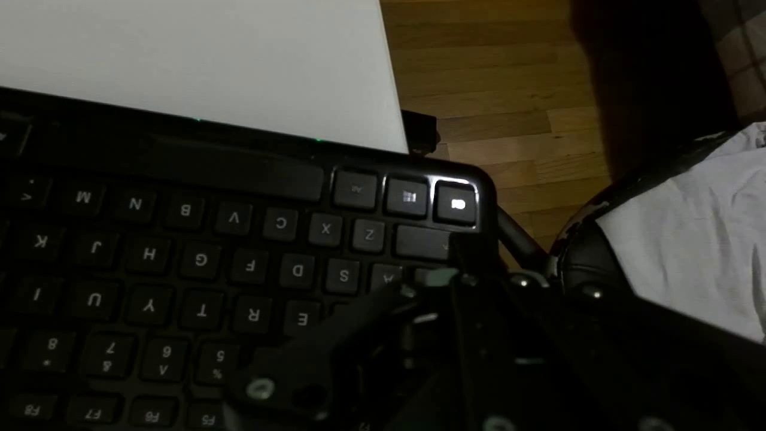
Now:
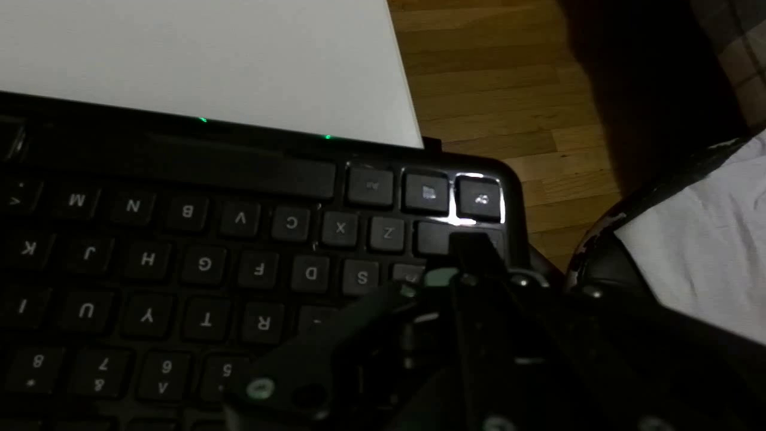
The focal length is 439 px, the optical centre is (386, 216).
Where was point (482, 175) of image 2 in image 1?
[460, 180]
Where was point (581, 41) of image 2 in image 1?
[583, 20]
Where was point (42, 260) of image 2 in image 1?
[53, 253]
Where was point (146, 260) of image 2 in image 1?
[147, 254]
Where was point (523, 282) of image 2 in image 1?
on the gripper
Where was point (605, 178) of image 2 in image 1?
[597, 161]
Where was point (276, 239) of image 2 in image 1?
[267, 238]
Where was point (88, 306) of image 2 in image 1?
[96, 296]
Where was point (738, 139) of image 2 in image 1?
[725, 132]
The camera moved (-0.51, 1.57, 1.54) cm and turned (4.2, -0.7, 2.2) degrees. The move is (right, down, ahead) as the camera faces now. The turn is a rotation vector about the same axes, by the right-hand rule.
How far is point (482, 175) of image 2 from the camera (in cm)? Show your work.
Same point in image 1: (460, 180)
Lens distortion: small
With the camera's turn undone = (460, 180) rotated by (-4.2, 0.7, -2.2) degrees = (464, 209)
Disparity in y = 209 - 175 = 34 px
Pixels from centre = 209 - 216 = -7 px
Depth = (focal length · move down - pixels from centre · move ahead) / disparity = (439 · 1.57 - (-7) · 1.54) / 34 = (689.23 - (-10.78)) / 34 = 700.01 / 34 = 20.6 cm
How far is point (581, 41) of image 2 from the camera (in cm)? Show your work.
Same point in image 1: (583, 20)
Lens distortion: small
With the camera's turn undone = (583, 20) rotated by (-4.2, 0.7, -2.2) degrees = (577, 49)
Disparity in y = 49 - 41 = 8 px, too small to triangulate
Depth ≈ 122.4 cm
